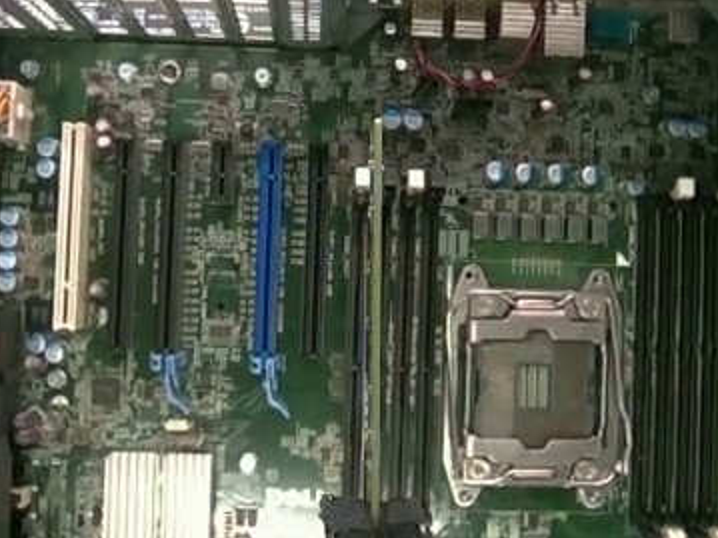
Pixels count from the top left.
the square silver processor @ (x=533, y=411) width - 7.6 centimetres
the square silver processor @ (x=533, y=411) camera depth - 33.7 centimetres
